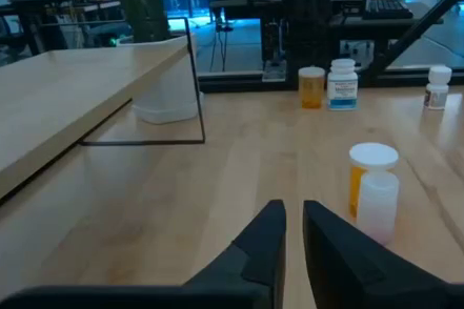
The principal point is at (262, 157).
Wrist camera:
quick one: x, y, z of the white bottle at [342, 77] from the camera in cm? axes x right, y down, z forward. (13.4, -13.6, 57.2)
